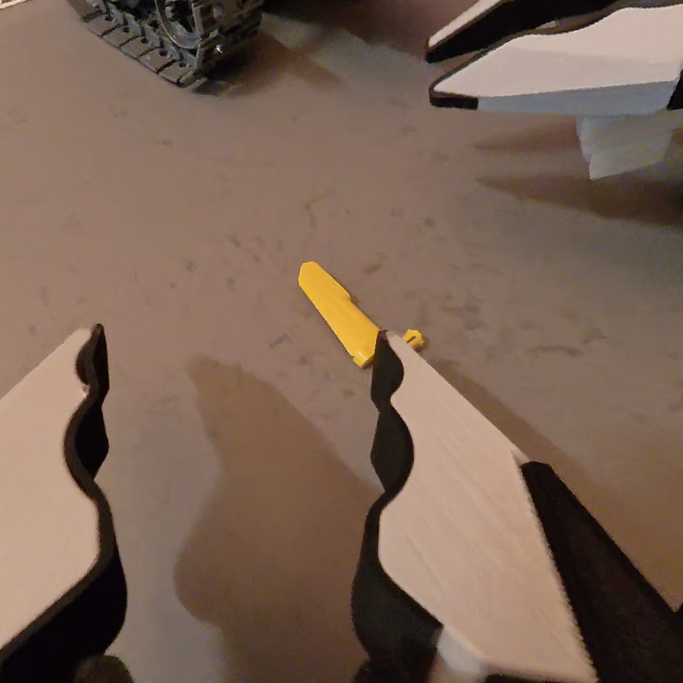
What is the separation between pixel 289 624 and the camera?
0.146 meters

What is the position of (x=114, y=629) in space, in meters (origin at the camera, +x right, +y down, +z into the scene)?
(-0.032, 0.040, 0.066)

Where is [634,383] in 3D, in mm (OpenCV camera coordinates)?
(100, 17, 213)

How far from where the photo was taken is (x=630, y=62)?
166 mm

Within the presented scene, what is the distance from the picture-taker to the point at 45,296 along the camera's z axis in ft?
0.590

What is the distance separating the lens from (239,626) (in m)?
0.143

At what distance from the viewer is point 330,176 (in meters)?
0.236

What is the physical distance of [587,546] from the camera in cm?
8.0

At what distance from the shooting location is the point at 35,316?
0.175 metres

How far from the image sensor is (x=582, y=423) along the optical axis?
0.656ft

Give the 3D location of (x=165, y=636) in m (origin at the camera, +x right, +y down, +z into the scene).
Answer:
(-0.050, 0.082, 0.137)

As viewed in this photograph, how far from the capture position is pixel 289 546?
0.514 ft
